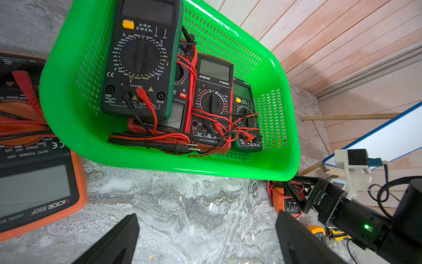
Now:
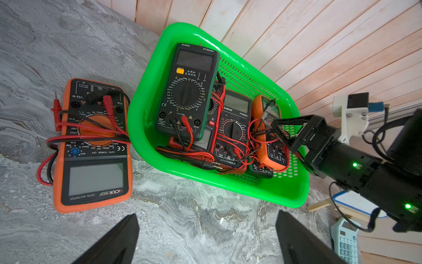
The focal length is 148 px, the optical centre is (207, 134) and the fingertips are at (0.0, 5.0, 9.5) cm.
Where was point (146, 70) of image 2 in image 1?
[65, 25]
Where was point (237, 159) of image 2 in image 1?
[219, 137]
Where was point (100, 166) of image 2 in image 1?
[28, 174]
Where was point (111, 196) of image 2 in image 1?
[54, 210]
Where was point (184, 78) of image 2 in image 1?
[136, 35]
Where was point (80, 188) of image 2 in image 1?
out of view
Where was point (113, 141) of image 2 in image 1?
[43, 136]
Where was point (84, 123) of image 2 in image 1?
out of view
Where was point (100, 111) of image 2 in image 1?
[14, 95]
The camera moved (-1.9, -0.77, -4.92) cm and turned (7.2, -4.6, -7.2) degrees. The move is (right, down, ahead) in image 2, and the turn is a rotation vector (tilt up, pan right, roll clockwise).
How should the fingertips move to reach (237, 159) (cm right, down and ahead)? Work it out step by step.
In image 1: (219, 137)
Lens distortion: small
Without the rotation = (219, 137) rotated by (-7.2, 4.6, 7.2) degrees = (230, 158)
Parallax in x = 230 - 237 = -7 px, too small to triangulate
Depth by eye ~ 29.3 cm
Right of the camera ~ 6.0 cm
Down from the camera ~ 4.6 cm
From the fingertips = (right, down, depth) - fingertips = (6.0, 4.6, 29.3) - (0.0, 5.0, 9.5) = (6.0, -0.4, 19.8) cm
Between the fingers? no
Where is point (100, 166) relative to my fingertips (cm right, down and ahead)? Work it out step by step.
In image 1: (28, 174)
Lens distortion: small
Without the rotation = (28, 174) rotated by (-7.2, 4.6, 7.2) degrees = (46, 169)
Parallax in x = 46 - 100 = -54 px
Pixels from centre = 46 - 207 = -161 px
Depth = (focal length * move right - pixels from centre * move ahead) / parallax = (148 * (-1.9) - (-161) * (-4.92)) / (-54) = (-281.2 - 792.12) / (-54) = -1073.32 / (-54) = 19.9 cm
Right of the camera ~ -14.4 cm
Down from the camera ~ 4.0 cm
From the fingertips = (right, down, depth) - fingertips = (-14.4, 4.0, 19.9) - (0.0, 5.0, 9.5) = (-14.4, -1.0, 10.4) cm
Between the fingers? no
